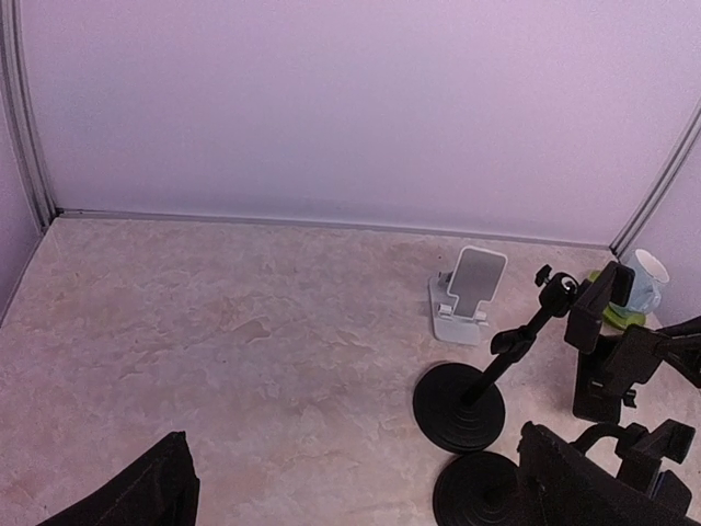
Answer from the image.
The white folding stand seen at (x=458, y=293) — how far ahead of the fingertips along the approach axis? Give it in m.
0.341 m
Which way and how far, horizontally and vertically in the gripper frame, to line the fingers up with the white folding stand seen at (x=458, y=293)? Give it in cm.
Right by 13.3 cm and down by 15.2 cm
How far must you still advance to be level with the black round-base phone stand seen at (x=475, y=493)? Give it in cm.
12.8 cm
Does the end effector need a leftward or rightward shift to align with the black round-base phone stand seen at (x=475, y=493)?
Right
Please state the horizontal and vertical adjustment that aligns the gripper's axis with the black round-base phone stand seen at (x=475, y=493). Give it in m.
Right by 0.123 m and down by 0.261 m
